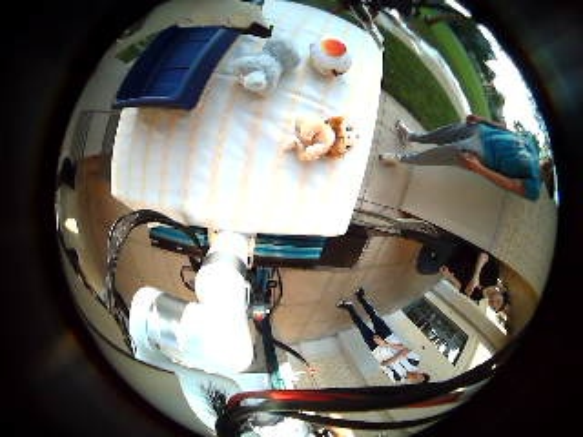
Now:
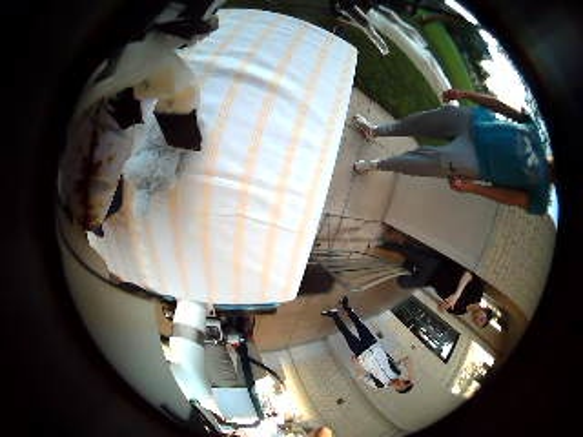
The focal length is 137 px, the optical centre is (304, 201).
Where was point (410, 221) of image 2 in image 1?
[427, 206]
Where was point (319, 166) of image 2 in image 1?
[367, 108]
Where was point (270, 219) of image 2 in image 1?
hidden
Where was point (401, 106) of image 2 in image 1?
[415, 100]
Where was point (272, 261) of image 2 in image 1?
[333, 176]
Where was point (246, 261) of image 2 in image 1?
[313, 172]
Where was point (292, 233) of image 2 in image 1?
[350, 153]
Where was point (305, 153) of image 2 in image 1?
[358, 97]
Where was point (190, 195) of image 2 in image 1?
[278, 105]
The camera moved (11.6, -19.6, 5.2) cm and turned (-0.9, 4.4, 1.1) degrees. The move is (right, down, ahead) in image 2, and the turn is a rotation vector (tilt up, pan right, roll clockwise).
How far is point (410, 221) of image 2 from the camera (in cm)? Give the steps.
In image 1: (427, 206)
Lens distortion: too large to triangulate
Estimated depth ≈ 121.5 cm
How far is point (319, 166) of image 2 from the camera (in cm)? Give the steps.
In image 1: (367, 108)
Lens distortion: too large to triangulate
Estimated depth ≈ 26.3 cm
